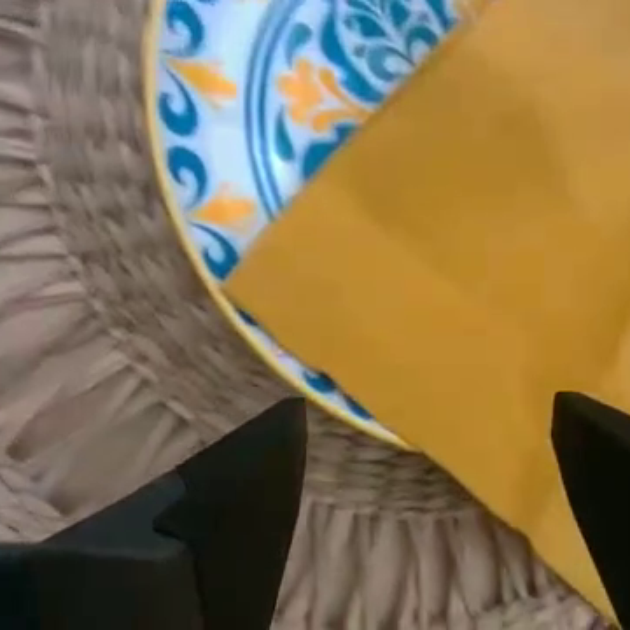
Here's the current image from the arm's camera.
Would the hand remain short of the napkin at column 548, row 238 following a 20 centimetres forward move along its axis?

no

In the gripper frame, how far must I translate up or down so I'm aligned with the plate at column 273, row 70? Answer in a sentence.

The TCP, moving up or down in the end effector's frame to center on the plate at column 273, row 70, needs to go 6.8 centimetres up.

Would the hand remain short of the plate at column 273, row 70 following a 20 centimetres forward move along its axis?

no

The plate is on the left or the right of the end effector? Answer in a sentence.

The lateral correction needed for the plate is to the left.

